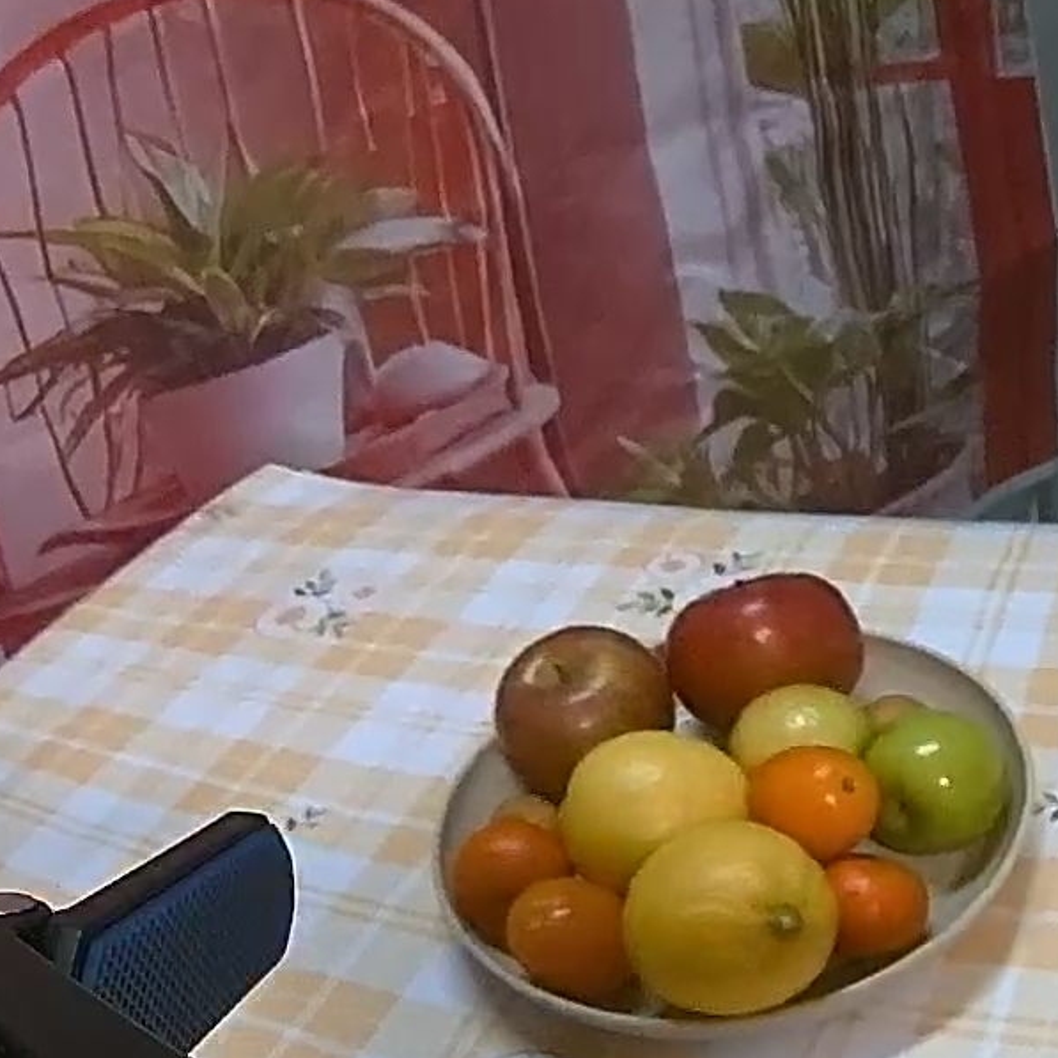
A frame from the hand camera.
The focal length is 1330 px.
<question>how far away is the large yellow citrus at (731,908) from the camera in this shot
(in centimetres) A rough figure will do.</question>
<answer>33 centimetres</answer>
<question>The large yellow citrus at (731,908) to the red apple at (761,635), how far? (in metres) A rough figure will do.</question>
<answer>0.14 metres</answer>
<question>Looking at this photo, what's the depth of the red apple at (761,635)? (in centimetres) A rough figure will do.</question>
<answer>45 centimetres</answer>
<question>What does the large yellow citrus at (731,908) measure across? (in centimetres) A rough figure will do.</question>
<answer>6 centimetres</answer>
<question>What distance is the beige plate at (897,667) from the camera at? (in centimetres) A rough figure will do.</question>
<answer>48 centimetres</answer>
